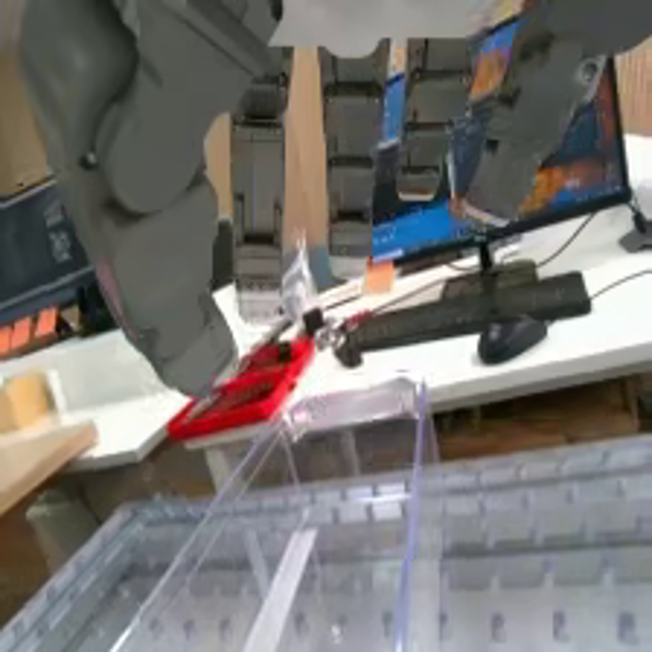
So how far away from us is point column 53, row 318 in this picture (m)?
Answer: about 1.339 metres
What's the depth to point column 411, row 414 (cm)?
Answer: about 25.4 centimetres
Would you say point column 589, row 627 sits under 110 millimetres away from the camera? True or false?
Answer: false
